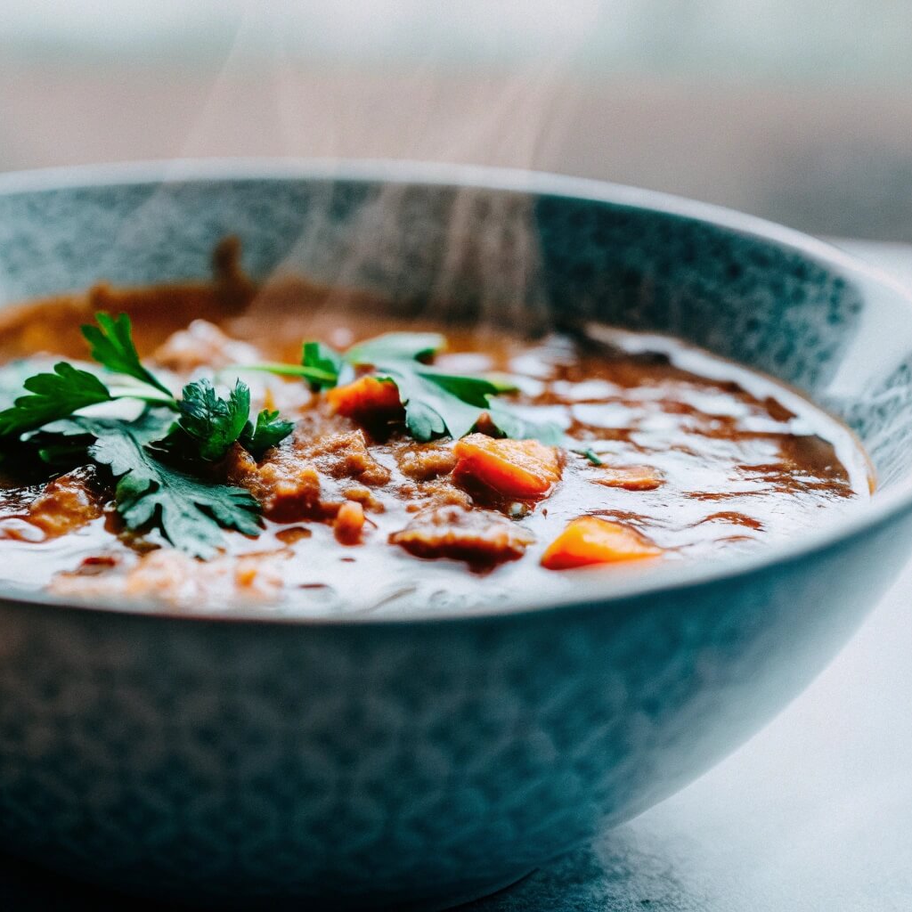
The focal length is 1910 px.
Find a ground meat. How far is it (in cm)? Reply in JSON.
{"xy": [463, 535], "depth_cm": 21.9}
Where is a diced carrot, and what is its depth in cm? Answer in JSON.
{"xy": [596, 545], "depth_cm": 22.0}
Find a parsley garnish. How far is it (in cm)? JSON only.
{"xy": [107, 439], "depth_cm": 23.9}
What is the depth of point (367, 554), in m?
0.223
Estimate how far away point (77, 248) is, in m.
0.329
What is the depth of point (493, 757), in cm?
17.9
